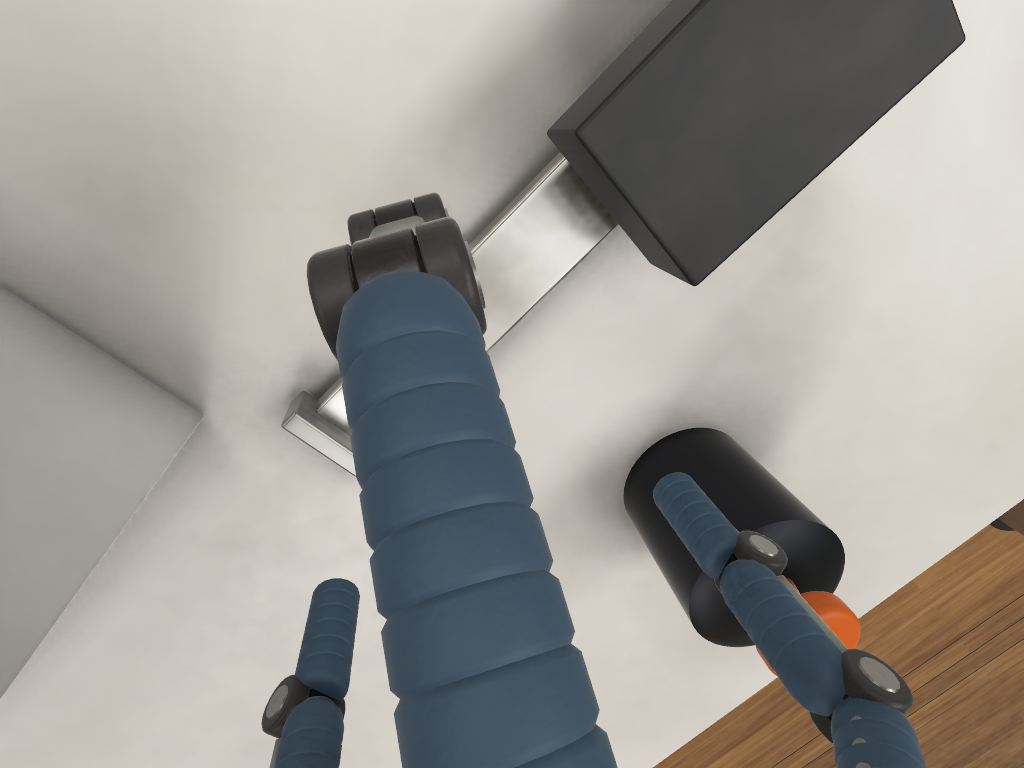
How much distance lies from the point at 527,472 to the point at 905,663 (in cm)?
227.1

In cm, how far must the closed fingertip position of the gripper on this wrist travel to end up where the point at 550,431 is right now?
16.2

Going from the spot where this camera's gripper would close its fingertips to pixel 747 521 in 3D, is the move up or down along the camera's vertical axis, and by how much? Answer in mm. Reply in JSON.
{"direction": "down", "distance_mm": 46}

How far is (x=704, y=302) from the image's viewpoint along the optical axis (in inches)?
12.36

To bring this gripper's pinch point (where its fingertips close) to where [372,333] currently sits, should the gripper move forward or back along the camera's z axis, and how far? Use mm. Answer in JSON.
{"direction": "back", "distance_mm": 122}

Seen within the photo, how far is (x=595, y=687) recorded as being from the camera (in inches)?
17.60

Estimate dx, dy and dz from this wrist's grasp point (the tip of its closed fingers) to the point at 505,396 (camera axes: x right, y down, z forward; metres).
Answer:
(0.006, -0.017, 0.142)

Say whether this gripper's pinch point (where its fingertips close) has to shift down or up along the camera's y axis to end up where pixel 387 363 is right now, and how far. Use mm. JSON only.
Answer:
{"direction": "up", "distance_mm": 26}

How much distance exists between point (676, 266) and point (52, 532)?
9.76 inches

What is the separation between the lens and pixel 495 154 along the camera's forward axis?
260mm

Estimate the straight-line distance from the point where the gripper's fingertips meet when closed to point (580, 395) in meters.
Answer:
0.161

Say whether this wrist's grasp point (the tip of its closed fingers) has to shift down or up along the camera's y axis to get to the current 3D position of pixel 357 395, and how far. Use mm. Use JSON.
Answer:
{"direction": "up", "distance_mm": 23}

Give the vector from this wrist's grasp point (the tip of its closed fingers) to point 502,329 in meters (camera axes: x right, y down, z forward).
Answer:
(0.005, -0.053, 0.108)

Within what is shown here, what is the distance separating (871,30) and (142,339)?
33.8 centimetres

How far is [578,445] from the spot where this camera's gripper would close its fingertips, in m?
0.175

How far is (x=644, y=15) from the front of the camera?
9.70 inches

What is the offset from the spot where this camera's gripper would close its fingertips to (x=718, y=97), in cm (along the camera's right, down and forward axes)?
(8.3, -12.6, 1.4)

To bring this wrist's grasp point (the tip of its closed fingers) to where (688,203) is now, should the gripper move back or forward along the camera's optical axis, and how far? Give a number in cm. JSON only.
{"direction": "forward", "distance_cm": 2.8}

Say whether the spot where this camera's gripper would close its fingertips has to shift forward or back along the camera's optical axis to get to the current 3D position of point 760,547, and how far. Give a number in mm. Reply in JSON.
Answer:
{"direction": "back", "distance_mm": 20}

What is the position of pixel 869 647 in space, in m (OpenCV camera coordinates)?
(1.211, 0.893, 1.802)
